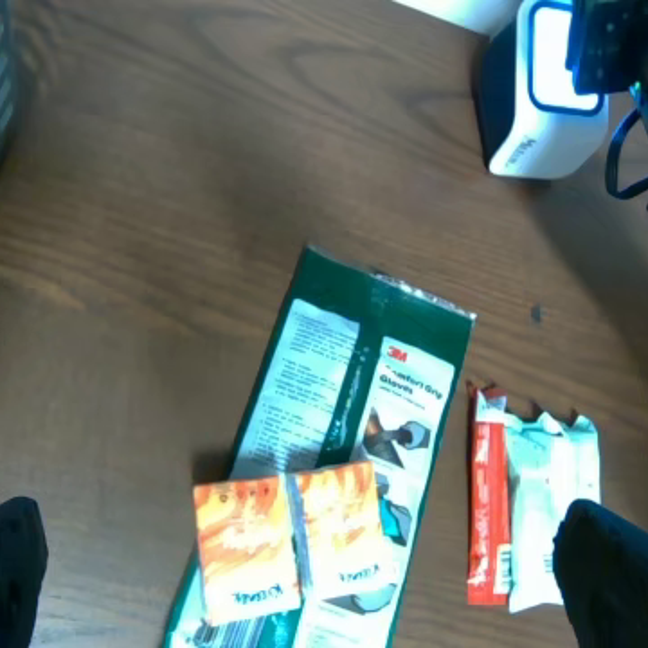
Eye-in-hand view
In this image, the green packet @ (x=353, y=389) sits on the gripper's right.
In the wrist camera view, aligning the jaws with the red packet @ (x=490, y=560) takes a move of 13.2cm right and 24.6cm down.
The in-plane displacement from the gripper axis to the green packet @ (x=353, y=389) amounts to 3.9cm right and 14.6cm down.
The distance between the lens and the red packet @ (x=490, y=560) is 39.6cm.
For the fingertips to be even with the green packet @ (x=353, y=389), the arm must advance 27.4cm.
